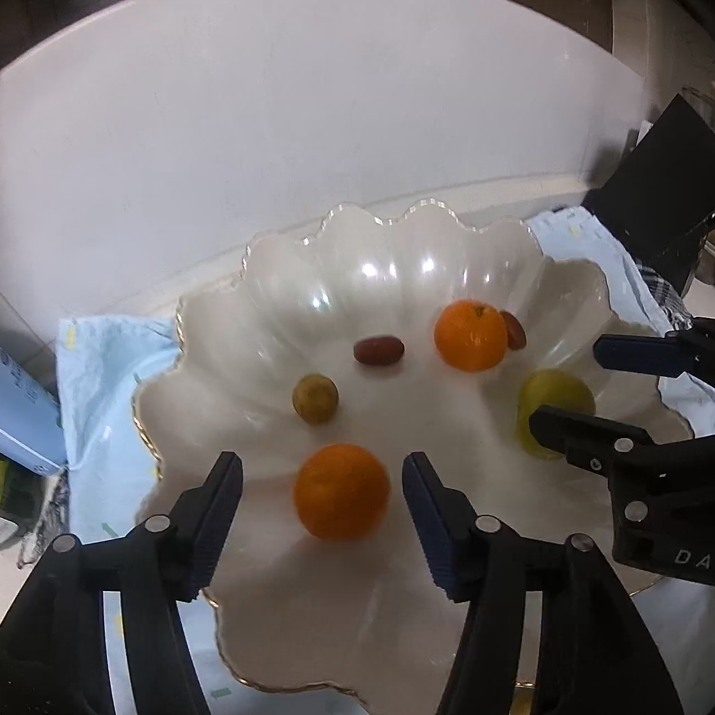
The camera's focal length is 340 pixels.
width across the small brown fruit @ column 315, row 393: 2.5 cm
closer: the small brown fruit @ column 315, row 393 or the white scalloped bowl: the white scalloped bowl
